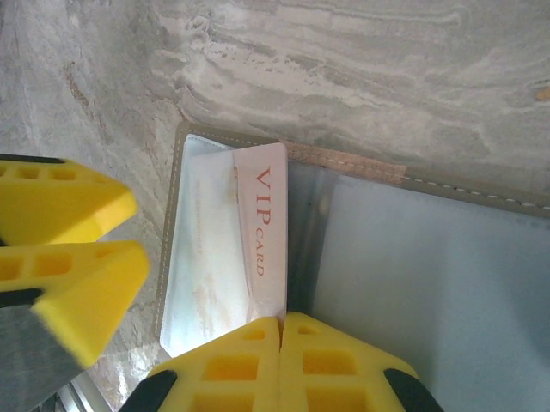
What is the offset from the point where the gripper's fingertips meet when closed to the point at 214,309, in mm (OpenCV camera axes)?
(-23, 2, 27)

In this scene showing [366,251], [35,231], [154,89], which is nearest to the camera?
[366,251]

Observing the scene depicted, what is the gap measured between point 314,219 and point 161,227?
94 mm

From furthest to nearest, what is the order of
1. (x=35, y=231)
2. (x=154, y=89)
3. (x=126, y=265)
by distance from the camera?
(x=154, y=89)
(x=35, y=231)
(x=126, y=265)

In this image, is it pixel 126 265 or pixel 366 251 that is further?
pixel 126 265

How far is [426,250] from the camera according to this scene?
0.082m

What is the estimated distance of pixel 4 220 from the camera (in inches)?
5.36

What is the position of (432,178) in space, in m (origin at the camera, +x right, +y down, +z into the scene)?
(0.038, -0.007, 0.081)

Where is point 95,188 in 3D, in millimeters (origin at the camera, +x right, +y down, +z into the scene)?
(-78, -8, 145)

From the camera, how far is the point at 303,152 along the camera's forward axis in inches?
4.24

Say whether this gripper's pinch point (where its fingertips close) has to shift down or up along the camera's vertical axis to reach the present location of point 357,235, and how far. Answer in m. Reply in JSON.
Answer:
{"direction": "up", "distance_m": 0.027}

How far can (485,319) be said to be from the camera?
73 millimetres

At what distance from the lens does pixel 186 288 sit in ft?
0.457

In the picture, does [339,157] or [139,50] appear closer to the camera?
[339,157]

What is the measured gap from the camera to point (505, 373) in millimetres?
71

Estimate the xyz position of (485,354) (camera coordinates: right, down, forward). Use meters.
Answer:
(0.046, 0.033, 0.073)

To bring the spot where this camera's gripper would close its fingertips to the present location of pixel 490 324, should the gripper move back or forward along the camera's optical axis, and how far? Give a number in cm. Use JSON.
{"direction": "back", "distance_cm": 2.1}

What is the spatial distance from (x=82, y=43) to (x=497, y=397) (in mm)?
306

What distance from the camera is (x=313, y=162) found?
0.345ft

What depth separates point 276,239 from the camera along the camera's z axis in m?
0.091

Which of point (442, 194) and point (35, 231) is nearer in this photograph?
point (442, 194)

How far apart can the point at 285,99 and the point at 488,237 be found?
73 mm

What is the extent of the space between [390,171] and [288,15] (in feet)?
0.214

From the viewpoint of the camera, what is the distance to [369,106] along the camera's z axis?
0.303 ft

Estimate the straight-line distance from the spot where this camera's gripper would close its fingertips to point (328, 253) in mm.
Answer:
27

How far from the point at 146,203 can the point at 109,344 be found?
103mm

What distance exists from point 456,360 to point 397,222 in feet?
0.113
